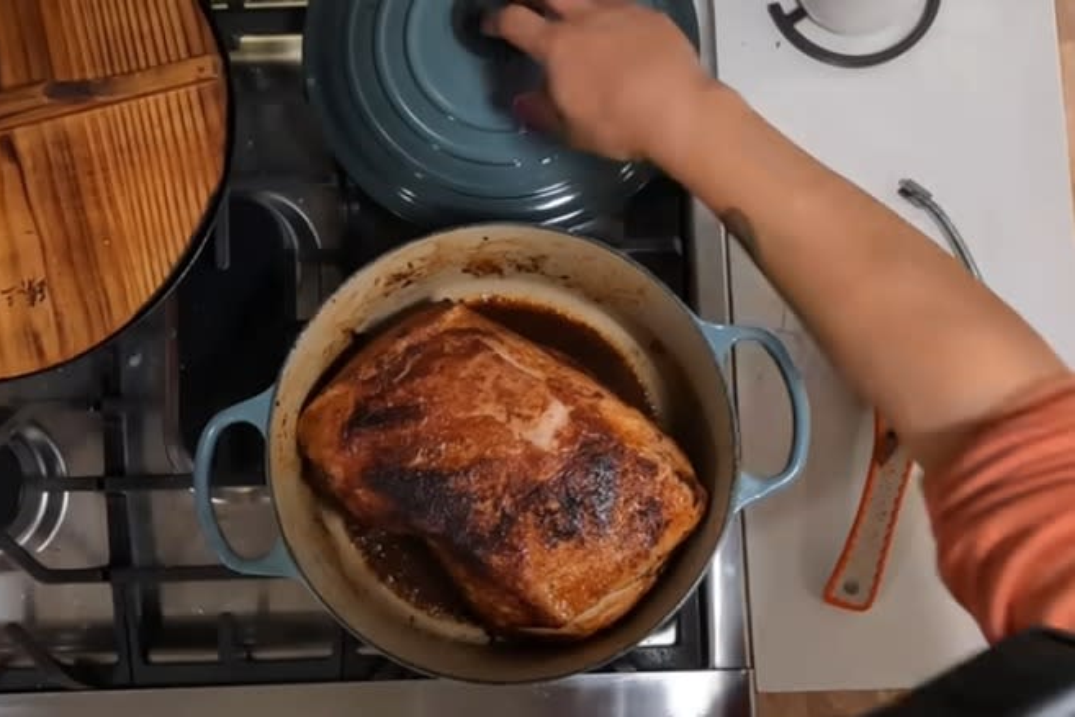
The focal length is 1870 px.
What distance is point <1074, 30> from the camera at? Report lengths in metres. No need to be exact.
It's about 1.27 metres away.

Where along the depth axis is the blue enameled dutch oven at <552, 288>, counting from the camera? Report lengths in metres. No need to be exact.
It's about 1.19 metres away.

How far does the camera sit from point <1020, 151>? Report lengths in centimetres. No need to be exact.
It's roughly 124 centimetres from the lens.

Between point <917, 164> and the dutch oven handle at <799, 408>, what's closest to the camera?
The dutch oven handle at <799, 408> is the nearer one.

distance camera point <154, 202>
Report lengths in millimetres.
1128 millimetres or so.

